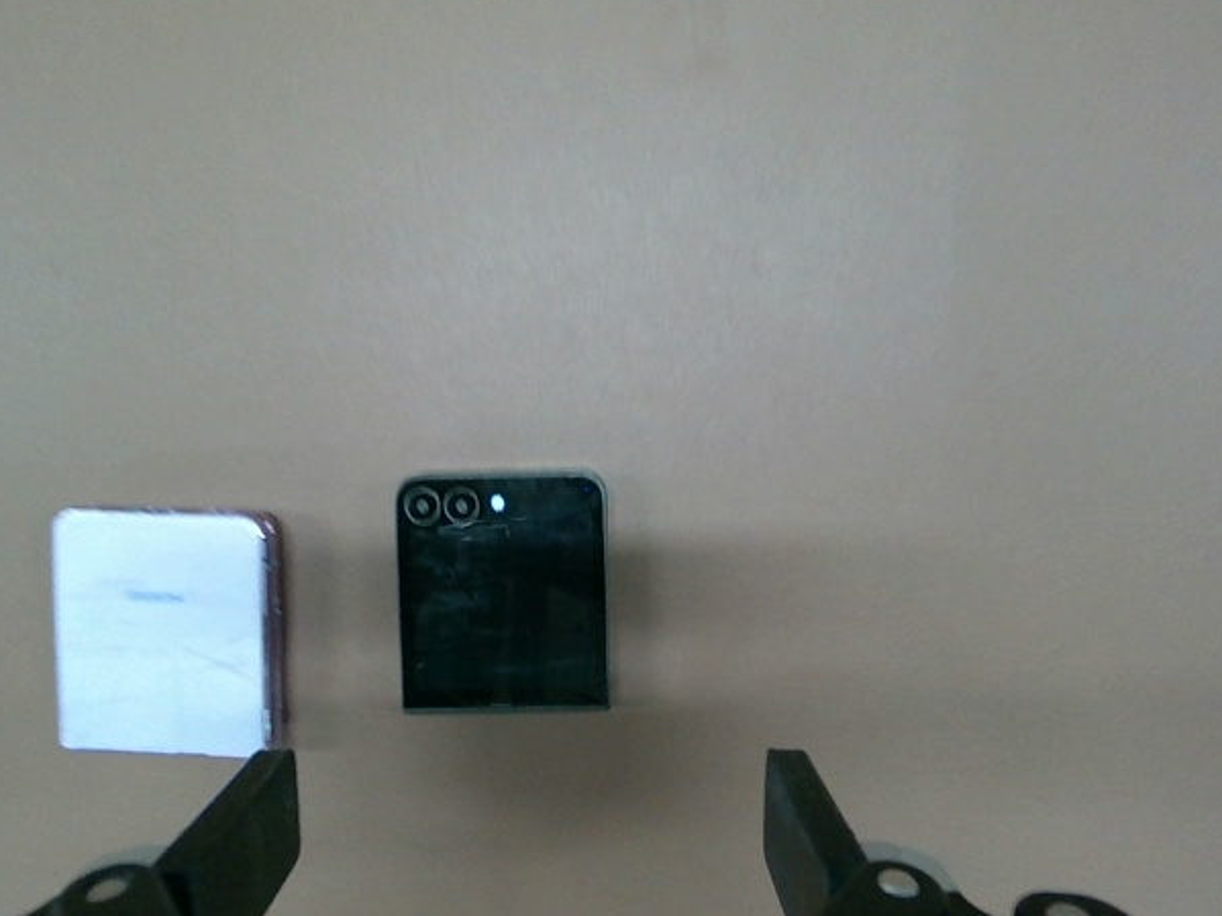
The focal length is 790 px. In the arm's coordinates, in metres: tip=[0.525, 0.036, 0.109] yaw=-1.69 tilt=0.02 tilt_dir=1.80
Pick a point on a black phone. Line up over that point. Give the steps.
Black phone: at (502, 592)
Spot straight below the gripper: (558, 623)
Offset right in the image ≈ -0.019 m
Offset up in the image ≈ 0.012 m
Image right, in the arm's axes = (cos(yaw), sin(yaw)) = (cos(-1.69), sin(-1.69)) = (-0.119, -0.993)
Image up, in the arm's axes = (-sin(yaw), cos(yaw)) = (0.993, -0.119)
Move = offset right × image right + offset up × image up = -0.019 × (-0.119, -0.993) + 0.012 × (0.993, -0.119) = (0.014, 0.017) m
Target = tip + move = (0.525, 0.036) + (0.014, 0.017) = (0.539, 0.053) m
Distance to move = √(0.014² + 0.017²) = 0.022 m
Lined up before moving (within 0.02 m)? 0.022 ≥ 0.02, so no
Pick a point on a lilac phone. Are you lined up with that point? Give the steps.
Lilac phone: at (158, 631)
Spot straight below the gripper: (558, 623)
Offset right in the image ≈ -0.137 m
Offset up in the image ≈ 0.000 m
Image right, in the arm's axes = (cos(yaw), sin(yaw)) = (cos(-1.69), sin(-1.69)) = (-0.119, -0.993)
Image up, in the arm's axes = (-sin(yaw), cos(yaw)) = (0.993, -0.119)
Move = offset right × image right + offset up × image up = -0.137 × (-0.119, -0.993) + 0.000 × (0.993, -0.119) = (0.016, 0.136) m
Target = tip + move = (0.525, 0.036) + (0.016, 0.136) = (0.541, 0.172) m
Distance to move = √(0.016² + 0.136²) = 0.137 m
Lined up (within 0.02 m)? 0.137 ≥ 0.02, so no
